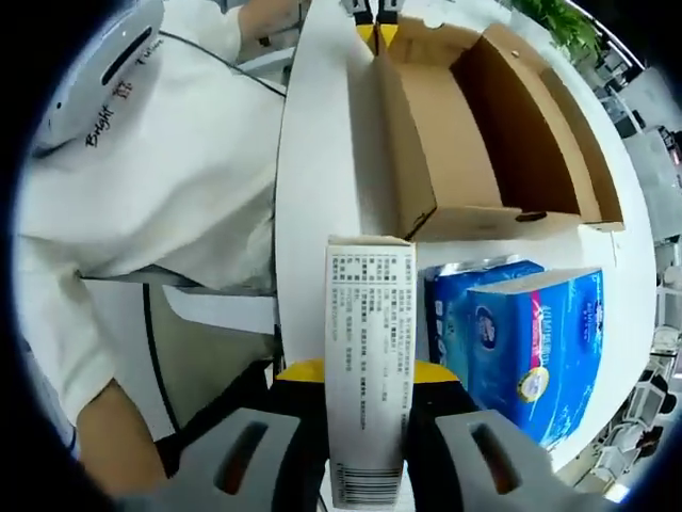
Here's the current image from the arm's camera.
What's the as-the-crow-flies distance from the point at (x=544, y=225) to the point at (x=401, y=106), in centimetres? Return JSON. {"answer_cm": 15.2}
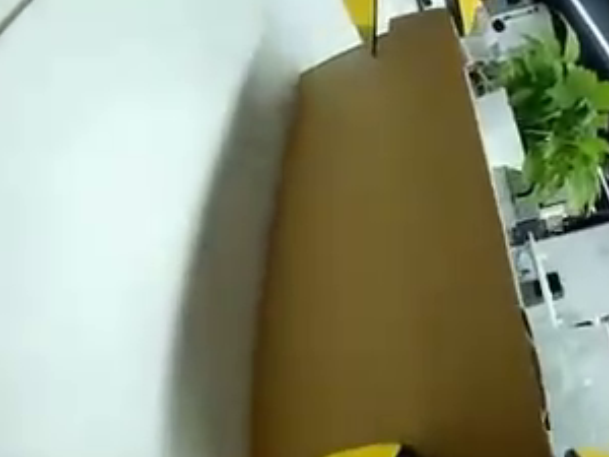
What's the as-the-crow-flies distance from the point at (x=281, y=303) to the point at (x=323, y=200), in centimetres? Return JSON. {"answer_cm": 5.2}
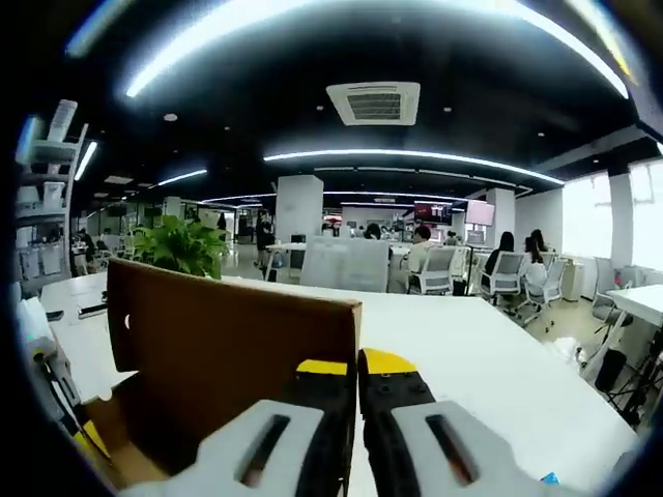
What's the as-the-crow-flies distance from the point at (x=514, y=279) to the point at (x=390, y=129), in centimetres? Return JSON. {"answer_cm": 274.1}
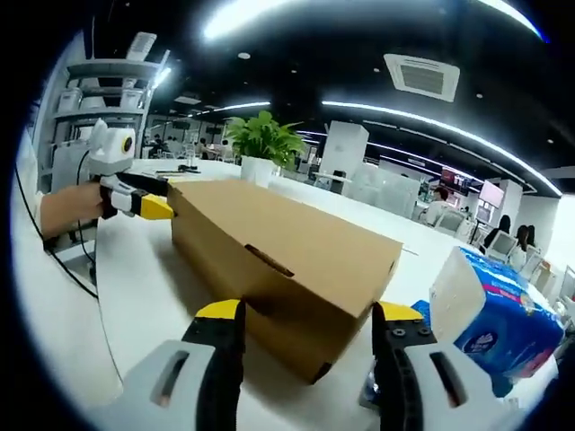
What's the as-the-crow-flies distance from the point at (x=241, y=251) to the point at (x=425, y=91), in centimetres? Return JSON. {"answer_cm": 311.8}
